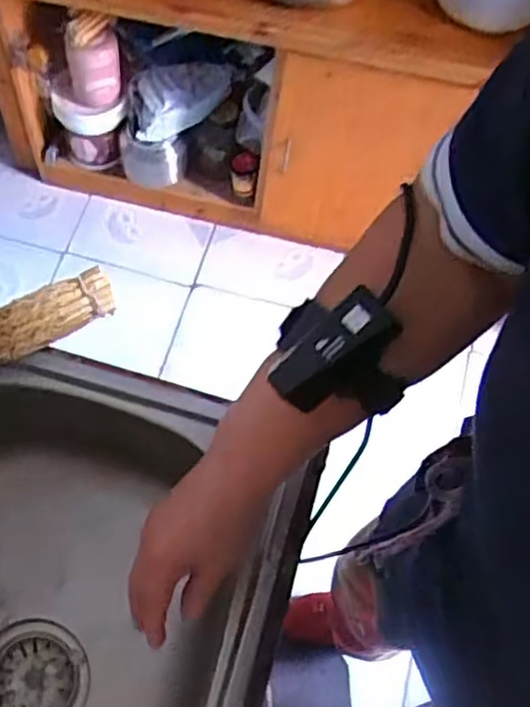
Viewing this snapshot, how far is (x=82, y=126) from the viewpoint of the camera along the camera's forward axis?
4.450 ft

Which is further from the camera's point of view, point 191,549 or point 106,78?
point 106,78

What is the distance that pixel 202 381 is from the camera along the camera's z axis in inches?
52.33

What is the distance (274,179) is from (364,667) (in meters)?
0.87

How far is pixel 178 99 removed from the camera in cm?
131.7

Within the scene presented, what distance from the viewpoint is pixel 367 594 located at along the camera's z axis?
0.82 metres

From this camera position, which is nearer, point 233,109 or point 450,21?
point 450,21

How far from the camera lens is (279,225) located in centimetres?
139.8

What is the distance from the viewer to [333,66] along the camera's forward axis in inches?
43.52

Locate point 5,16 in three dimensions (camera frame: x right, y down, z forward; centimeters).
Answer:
(-44.0, -55.4, 115.6)

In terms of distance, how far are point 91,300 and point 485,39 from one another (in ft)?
2.65

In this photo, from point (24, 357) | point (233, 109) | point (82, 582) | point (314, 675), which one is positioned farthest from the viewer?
point (233, 109)

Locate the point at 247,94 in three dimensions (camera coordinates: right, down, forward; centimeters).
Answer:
(-4.3, -46.3, 131.4)

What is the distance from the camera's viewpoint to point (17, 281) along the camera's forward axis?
136.5 centimetres

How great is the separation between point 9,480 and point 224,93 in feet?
3.23

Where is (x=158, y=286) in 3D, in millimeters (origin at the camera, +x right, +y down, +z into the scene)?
(-232, -135, 1431)

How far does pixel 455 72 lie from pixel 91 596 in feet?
3.00

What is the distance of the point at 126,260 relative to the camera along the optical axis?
1.44 m

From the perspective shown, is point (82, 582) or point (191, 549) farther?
point (82, 582)

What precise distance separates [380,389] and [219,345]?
0.96 meters

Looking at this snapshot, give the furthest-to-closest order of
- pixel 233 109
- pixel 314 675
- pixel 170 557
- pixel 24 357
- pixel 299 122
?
pixel 233 109
pixel 299 122
pixel 314 675
pixel 24 357
pixel 170 557

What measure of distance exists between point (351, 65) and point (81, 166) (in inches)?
23.96

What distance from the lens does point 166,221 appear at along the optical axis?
4.883ft
